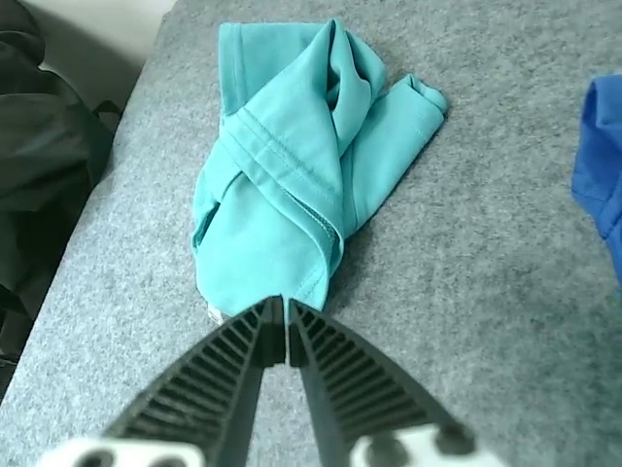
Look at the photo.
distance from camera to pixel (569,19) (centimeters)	24.6
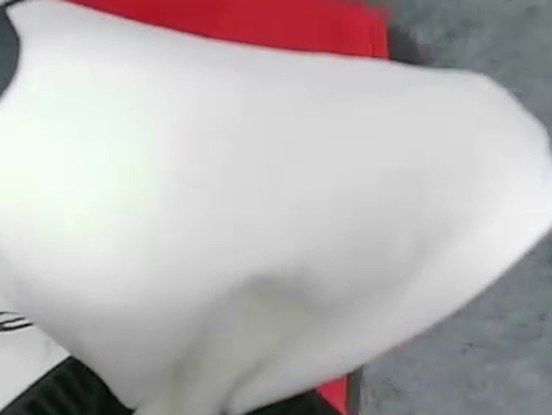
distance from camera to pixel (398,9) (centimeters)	29.5
